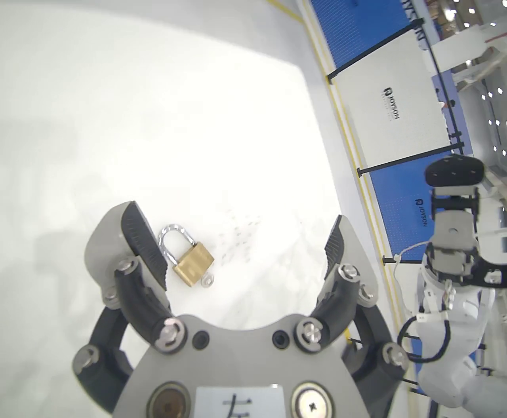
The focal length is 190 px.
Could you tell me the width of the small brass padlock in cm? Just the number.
4
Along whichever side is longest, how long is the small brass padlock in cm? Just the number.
8
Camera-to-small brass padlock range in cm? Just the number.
23
